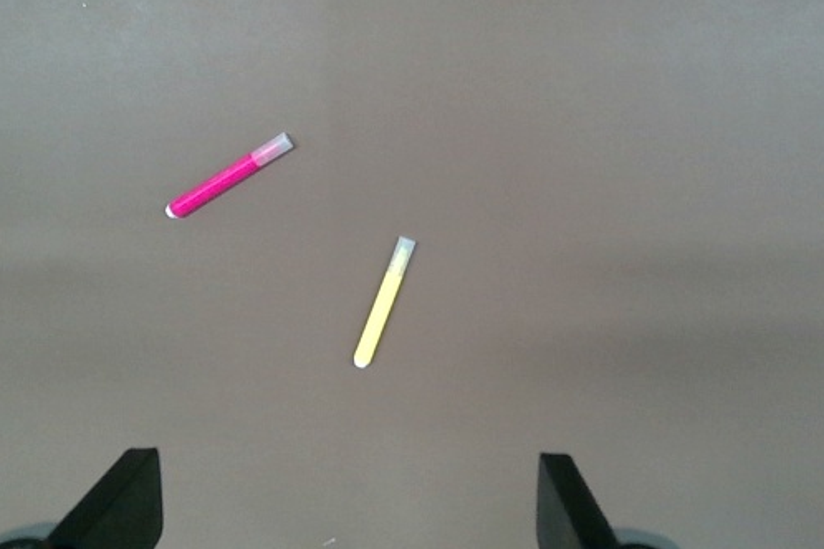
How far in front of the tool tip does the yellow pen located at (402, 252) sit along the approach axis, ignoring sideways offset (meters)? 0.433 m
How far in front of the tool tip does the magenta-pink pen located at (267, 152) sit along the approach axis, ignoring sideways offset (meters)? 0.429 m
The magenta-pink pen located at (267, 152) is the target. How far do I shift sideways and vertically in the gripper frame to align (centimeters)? 10.3 cm left and 8.4 cm up
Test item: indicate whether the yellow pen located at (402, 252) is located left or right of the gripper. right
